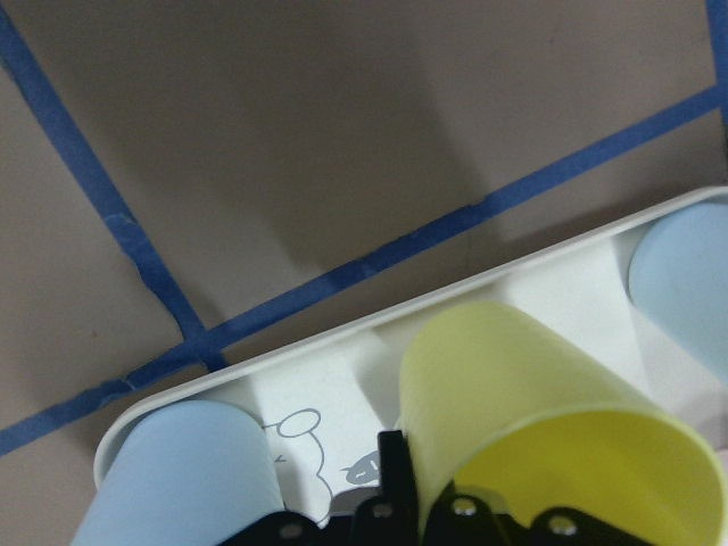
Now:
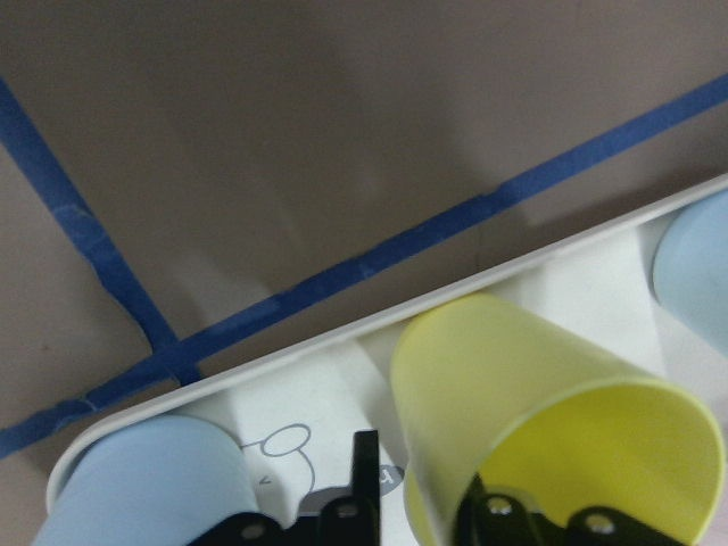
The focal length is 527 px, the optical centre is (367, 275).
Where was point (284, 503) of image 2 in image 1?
[299, 482]
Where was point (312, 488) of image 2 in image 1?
[321, 469]
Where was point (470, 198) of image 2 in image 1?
[459, 208]
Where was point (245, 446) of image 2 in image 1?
[265, 427]
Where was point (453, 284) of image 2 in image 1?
[446, 285]
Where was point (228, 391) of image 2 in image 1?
[250, 377]
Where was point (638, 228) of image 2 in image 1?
[614, 238]
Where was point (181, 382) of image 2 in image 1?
[208, 367]
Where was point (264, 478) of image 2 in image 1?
[279, 456]
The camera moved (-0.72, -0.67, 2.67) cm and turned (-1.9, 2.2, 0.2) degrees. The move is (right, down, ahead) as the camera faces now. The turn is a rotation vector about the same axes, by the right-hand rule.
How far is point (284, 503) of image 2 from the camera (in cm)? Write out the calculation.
In image 1: (299, 482)
Lens distortion: small
With the camera's turn undone = (299, 482) rotated by (1.9, -2.2, -0.2) degrees = (280, 463)
Shift in y = 463 − 503 = -40 px
Pixels from centre = 463 − 275 = 188 px
Depth = (focal length × move down − pixels from centre × move ahead) ÷ shift = (527 × (-0.67) − 188 × 2.67) ÷ (-40) = (-353.09 − 501.96) ÷ (-40) = -855.05 ÷ (-40) = 21.4 cm
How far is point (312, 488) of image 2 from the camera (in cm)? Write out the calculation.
In image 1: (321, 469)
Lens distortion: small
With the camera's turn undone = (321, 469) rotated by (1.9, -2.2, -0.2) degrees = (302, 450)
Shift in y = 450 − 488 = -38 px
Pixels from centre = 450 − 275 = 175 px
Depth = (focal length × move down − pixels from centre × move ahead) ÷ shift = (527 × (-0.67) − 175 × 2.67) ÷ (-38) = (-353.09 − 467.25) ÷ (-38) = -820.34 ÷ (-38) = 21.6 cm
